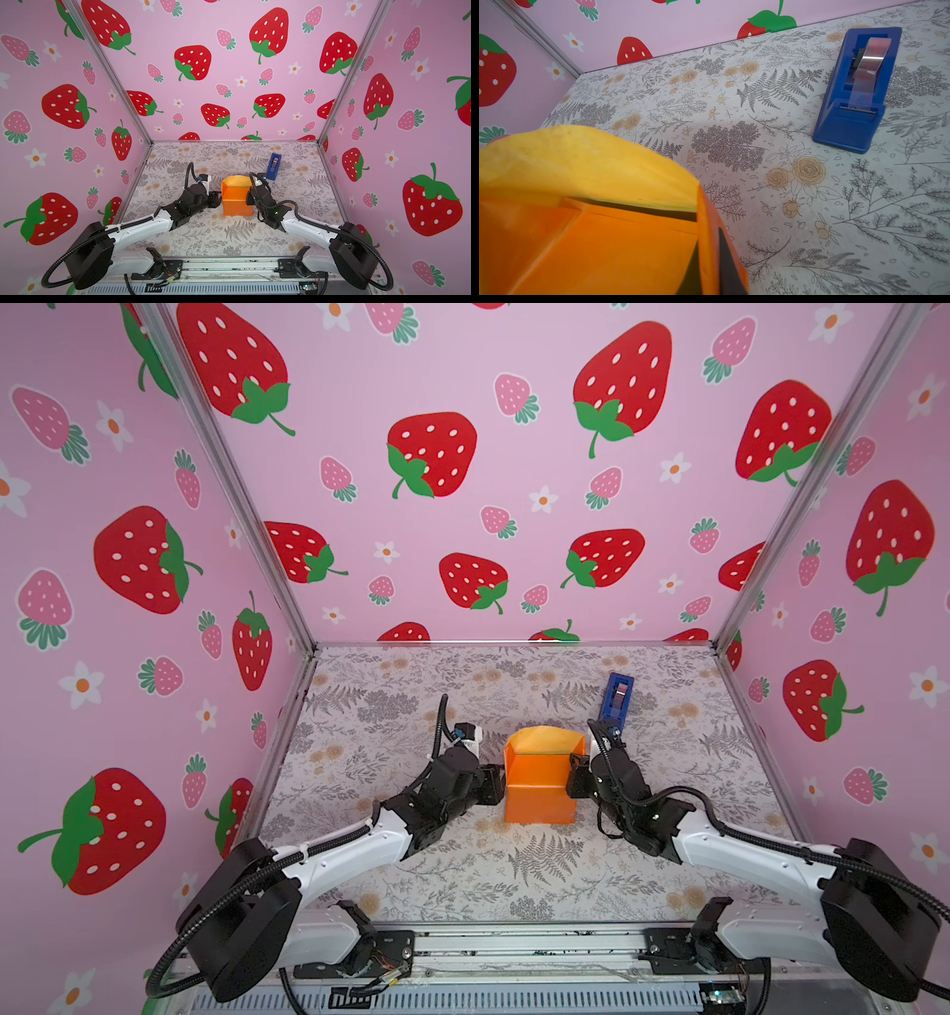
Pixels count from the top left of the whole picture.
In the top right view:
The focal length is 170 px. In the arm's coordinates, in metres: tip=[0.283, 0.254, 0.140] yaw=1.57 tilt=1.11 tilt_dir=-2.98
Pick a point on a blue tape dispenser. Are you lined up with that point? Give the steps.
Blue tape dispenser: at (854, 97)
Spot straight below the gripper: (743, 253)
Error right in the picture ~ 0.148 m
Error up in the picture ~ 0.130 m
Picture right, in the arm's axes = (cos(yaw), sin(yaw)) = (cos(1.57), sin(1.57)) = (0.001, 1.000)
Picture up, in the arm's axes = (-sin(yaw), cos(yaw)) = (-1.000, 0.001)
Move = error right * picture right + error up * picture up = 0.148 * (0.001, 1.000) + 0.130 * (-1.000, 0.001) = (-0.130, 0.148) m
Goal = tip + move = (0.283, 0.254) + (-0.130, 0.148) = (0.153, 0.402) m
Distance to move = sqrt((-0.130)**2 + 0.148**2) = 0.197 m
Lined up (within 0.02 m)? 0.197 >= 0.02, so no
